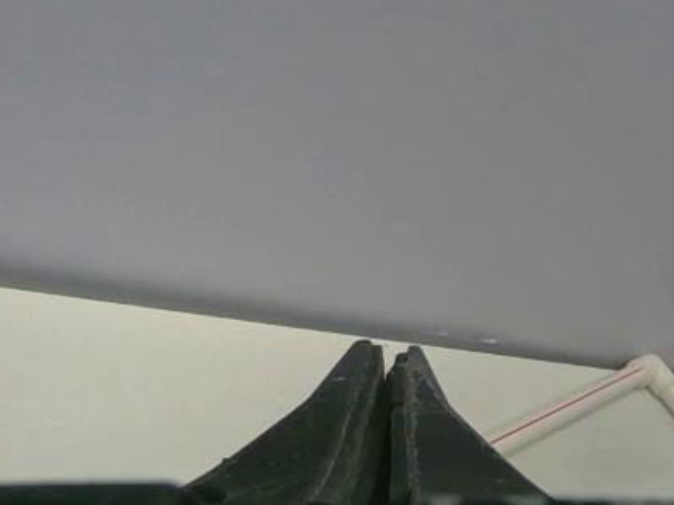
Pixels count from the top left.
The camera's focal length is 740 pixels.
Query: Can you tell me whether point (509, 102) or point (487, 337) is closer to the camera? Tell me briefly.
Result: The nearer one is point (509, 102).
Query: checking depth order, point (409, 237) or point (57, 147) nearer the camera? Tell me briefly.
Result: Closer: point (57, 147)
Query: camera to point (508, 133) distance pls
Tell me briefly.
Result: Depth: 57.4 centimetres.
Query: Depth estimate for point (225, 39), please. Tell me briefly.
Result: That's 48.7 centimetres.
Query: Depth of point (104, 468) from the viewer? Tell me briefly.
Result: About 52.2 centimetres from the camera.
